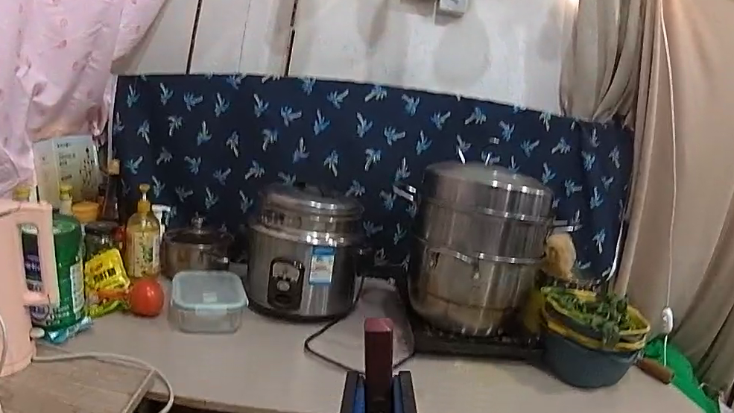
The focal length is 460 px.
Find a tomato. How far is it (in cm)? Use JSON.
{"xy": [147, 296], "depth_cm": 83.4}
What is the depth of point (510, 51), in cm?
120.4
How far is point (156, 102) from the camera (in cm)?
105.5
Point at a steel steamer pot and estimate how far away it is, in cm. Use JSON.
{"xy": [482, 251], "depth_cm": 84.4}
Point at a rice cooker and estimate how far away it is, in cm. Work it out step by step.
Location: (303, 259)
Endpoints: (297, 321), (309, 188)
Size in pixels = sqrt((309 - 297)^2 + (321 - 188)^2) = 134 px
Actual size ≈ 27.4 cm
Depth = focal length * actual size / size in pixels = 460 * 27.4 / 134 = 94.1 cm
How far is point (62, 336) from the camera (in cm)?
65.5
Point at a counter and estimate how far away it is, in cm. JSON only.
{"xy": [258, 370], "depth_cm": 74.4}
